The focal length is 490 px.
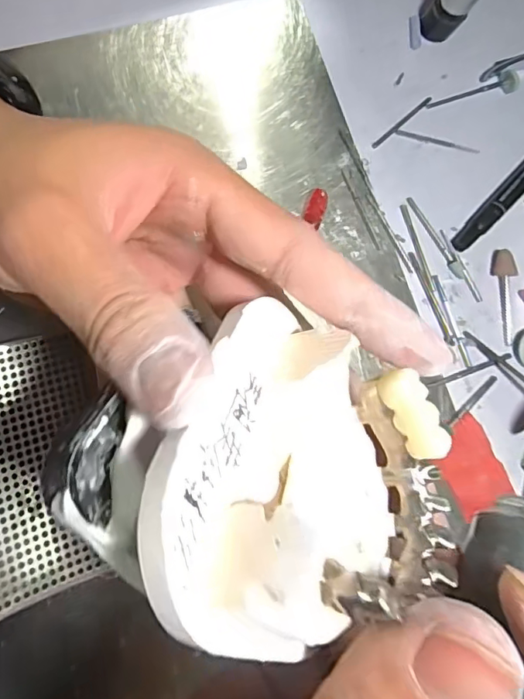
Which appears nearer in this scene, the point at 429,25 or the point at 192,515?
the point at 192,515

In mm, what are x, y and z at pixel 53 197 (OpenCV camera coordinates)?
(-53, -39, 114)

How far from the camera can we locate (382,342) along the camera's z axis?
138 millimetres

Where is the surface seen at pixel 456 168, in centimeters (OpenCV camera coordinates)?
(9.8, -9.7, 26.1)

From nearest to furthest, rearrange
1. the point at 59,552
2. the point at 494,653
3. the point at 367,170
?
the point at 494,653 < the point at 59,552 < the point at 367,170

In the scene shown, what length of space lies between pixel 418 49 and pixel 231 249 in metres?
0.20

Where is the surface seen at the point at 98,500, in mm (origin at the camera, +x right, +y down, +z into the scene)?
(-38, 32, 117)

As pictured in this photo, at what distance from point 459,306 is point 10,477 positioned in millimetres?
216

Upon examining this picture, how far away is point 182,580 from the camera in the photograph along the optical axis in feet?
0.32

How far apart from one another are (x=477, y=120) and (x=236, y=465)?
239mm

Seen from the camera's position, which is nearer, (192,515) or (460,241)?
(192,515)

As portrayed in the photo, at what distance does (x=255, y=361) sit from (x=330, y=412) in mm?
25

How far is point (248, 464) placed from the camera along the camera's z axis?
0.400 ft

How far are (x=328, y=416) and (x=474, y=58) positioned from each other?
0.777 feet

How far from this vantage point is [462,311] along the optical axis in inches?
10.20

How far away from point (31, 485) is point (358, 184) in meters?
0.20

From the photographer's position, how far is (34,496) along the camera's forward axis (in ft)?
0.67

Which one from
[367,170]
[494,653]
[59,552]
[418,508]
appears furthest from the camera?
[367,170]

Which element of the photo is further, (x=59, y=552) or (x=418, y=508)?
(x=59, y=552)

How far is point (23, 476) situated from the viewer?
203 mm

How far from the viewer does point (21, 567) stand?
200 mm

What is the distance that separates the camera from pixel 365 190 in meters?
0.25

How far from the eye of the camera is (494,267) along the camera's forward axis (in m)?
0.26
